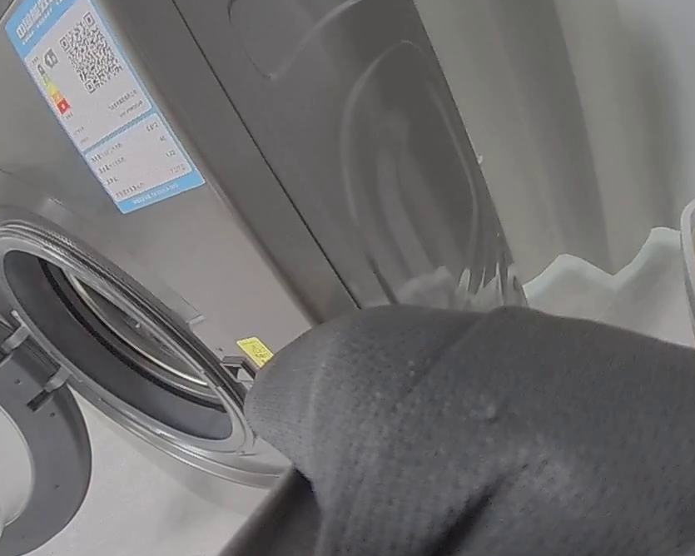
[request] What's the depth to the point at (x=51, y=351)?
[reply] ~20.7 in
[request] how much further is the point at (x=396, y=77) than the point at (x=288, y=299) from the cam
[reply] ~4.9 in
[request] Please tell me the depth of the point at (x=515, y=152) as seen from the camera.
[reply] ~26.6 in
